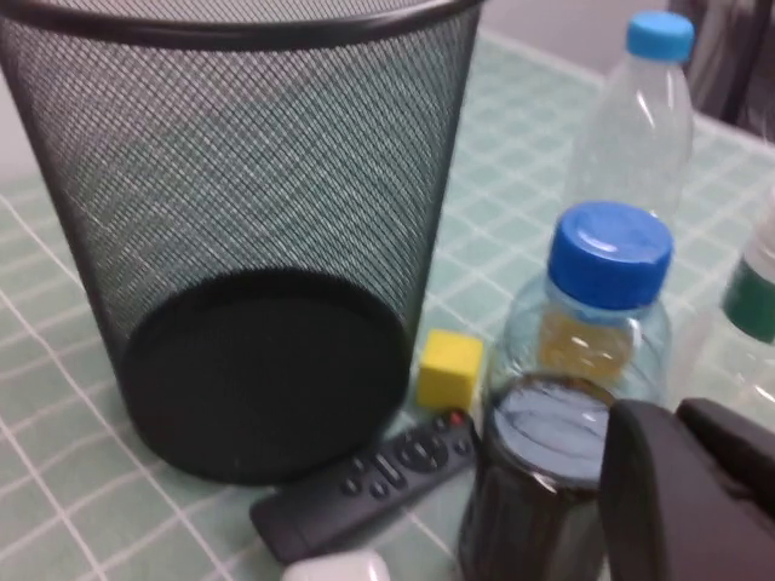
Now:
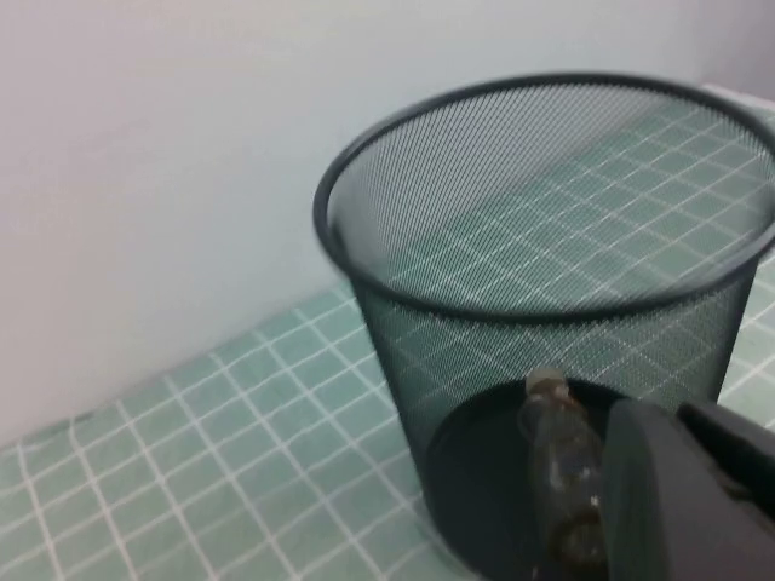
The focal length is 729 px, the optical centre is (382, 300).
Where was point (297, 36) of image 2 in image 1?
out of view
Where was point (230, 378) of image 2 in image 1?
out of view
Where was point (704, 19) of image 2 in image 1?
out of view
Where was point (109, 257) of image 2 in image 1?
out of view
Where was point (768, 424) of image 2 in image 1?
[484, 321]
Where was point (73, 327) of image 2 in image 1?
out of view
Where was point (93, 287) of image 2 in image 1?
out of view
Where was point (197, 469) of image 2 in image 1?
out of view
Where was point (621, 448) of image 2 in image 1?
on the gripper
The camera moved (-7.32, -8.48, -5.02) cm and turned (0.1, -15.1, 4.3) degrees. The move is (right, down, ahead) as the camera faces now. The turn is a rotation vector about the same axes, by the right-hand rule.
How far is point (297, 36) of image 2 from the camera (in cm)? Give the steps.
In image 1: out of view, so can't triangulate
Depth by eye ≈ 63.3 cm
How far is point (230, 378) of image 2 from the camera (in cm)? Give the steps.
In image 1: out of view, so can't triangulate
Depth by eye ≈ 69.0 cm
